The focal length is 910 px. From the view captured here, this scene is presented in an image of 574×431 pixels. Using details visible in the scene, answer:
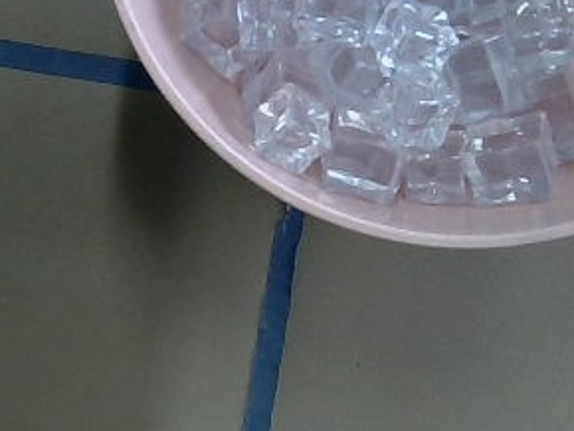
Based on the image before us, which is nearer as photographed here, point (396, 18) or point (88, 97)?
point (396, 18)

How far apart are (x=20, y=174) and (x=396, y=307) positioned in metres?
0.153

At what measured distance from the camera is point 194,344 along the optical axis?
0.348m

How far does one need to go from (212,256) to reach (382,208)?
0.091m

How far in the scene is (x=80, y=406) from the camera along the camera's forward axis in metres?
0.346

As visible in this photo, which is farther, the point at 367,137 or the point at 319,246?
the point at 319,246

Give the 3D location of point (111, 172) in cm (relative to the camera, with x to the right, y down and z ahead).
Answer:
(-6.7, -1.6, 34.9)

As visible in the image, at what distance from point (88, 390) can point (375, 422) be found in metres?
0.110

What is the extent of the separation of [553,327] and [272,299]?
0.107 m

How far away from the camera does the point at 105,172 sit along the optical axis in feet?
1.144

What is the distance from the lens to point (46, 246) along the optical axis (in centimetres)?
34.7

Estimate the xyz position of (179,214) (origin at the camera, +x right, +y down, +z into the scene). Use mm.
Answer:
(-41, 0, 349)

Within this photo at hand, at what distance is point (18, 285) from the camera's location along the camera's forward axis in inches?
13.65

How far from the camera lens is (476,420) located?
0.350 m

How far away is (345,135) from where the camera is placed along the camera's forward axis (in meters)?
0.291

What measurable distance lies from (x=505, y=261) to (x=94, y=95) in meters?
0.170

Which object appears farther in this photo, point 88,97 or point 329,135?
point 88,97

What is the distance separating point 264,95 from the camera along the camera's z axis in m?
0.292

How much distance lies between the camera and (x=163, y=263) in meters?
0.348

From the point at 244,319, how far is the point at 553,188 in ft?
0.411

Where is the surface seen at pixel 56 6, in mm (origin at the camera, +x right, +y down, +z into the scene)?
(-89, -81, 350)
